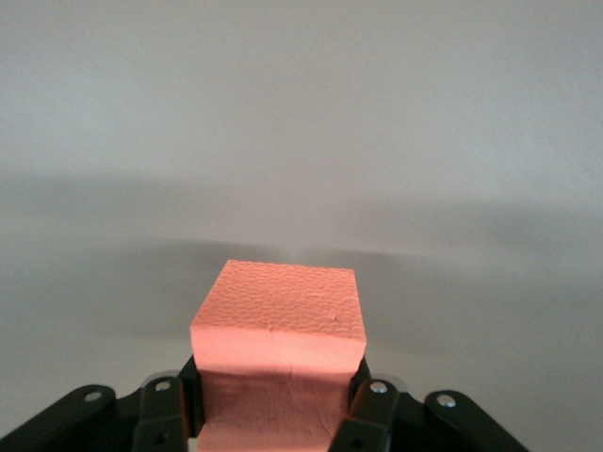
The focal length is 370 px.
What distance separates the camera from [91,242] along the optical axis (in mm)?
272

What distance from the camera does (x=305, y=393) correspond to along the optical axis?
0.415 feet

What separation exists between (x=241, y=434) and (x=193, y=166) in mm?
186

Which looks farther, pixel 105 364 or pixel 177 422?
pixel 105 364

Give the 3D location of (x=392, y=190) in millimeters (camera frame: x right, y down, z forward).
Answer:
(64, -29, 265)

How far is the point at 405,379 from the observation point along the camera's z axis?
29.0cm

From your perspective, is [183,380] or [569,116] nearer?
[183,380]

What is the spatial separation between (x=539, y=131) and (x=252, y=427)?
0.871ft

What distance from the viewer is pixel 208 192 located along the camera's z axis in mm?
265

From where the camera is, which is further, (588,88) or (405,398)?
(588,88)

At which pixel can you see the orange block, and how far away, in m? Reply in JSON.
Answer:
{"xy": [280, 330], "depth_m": 0.119}

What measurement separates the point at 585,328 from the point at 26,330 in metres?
0.44

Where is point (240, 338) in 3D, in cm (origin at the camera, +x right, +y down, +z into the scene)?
(-2.1, 3.6, 12.0)

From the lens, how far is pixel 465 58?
0.25 metres

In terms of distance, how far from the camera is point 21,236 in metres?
0.27

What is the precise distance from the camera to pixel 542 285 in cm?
27.7

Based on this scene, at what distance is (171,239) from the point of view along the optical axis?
0.889 feet

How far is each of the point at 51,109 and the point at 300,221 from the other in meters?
0.19
